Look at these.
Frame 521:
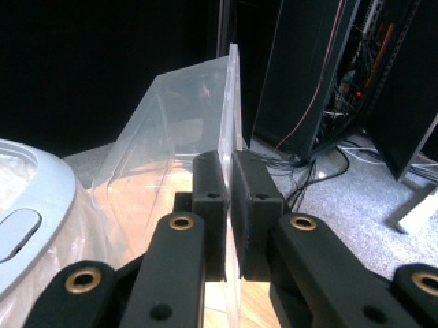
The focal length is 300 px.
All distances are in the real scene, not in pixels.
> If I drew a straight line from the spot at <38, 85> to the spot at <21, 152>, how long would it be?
1.00 metres
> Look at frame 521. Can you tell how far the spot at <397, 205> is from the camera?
1.56 metres
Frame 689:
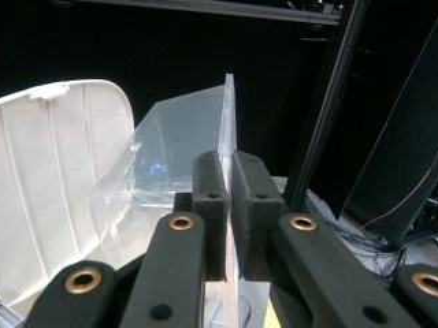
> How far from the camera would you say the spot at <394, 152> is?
1.41 metres
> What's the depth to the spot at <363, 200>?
1.60 metres
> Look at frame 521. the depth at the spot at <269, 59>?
1.35 metres
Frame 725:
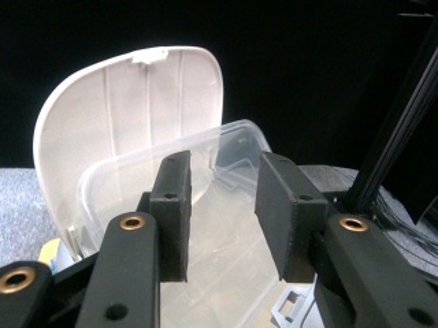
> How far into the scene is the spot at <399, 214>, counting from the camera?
1.56 metres
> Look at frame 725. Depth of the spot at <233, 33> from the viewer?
1.08 metres
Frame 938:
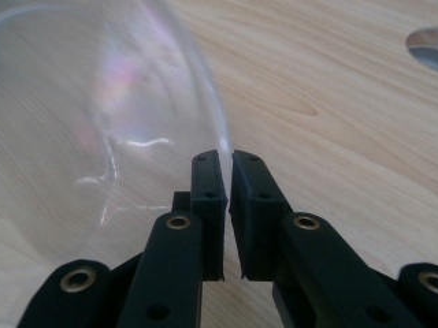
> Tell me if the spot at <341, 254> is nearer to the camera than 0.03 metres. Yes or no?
no
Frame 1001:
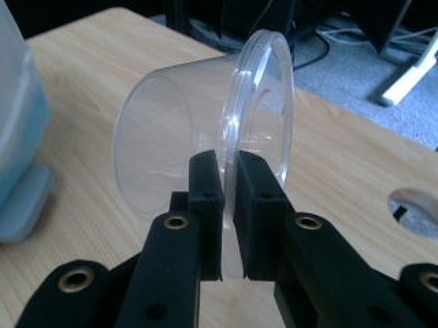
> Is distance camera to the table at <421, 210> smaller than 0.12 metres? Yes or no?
no
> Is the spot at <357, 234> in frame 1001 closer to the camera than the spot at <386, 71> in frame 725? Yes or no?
yes
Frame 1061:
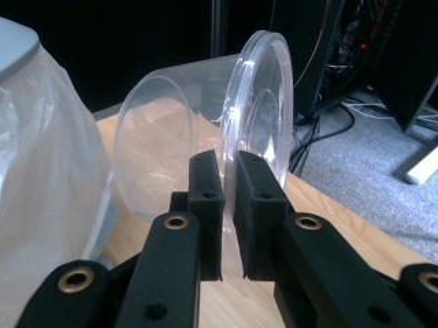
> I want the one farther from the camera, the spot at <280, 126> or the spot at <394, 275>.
the spot at <394, 275>
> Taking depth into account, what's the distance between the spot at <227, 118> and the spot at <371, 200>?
1.34 metres
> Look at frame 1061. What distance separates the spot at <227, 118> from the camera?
0.11 metres
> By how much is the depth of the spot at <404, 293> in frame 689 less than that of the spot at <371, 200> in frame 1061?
1.22 metres
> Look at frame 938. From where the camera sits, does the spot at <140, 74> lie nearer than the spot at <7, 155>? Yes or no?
no
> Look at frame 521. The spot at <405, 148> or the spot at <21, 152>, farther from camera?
the spot at <405, 148>
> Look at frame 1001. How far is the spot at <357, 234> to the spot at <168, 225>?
0.22 metres
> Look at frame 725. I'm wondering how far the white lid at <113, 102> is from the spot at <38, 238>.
1.27 metres
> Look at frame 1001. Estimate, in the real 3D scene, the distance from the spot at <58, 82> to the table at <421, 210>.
0.43 metres
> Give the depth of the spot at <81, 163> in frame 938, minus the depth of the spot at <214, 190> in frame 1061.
0.08 metres
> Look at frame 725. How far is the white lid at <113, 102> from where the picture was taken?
0.18 metres
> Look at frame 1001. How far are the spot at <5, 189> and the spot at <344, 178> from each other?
0.29 metres
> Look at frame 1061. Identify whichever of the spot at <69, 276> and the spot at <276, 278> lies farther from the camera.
the spot at <276, 278>
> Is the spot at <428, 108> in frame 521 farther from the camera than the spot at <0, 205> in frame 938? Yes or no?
yes
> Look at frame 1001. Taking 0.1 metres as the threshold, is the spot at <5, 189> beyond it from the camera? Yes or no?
yes
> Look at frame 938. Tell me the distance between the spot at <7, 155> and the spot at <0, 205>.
0.03 metres
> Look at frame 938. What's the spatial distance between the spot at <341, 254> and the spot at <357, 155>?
0.12 metres
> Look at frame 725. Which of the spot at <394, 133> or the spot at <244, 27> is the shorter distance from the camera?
the spot at <244, 27>
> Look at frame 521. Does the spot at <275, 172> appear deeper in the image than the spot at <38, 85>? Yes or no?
yes
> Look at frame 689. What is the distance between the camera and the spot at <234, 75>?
1.28 metres
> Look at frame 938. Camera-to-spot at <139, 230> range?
0.14 metres
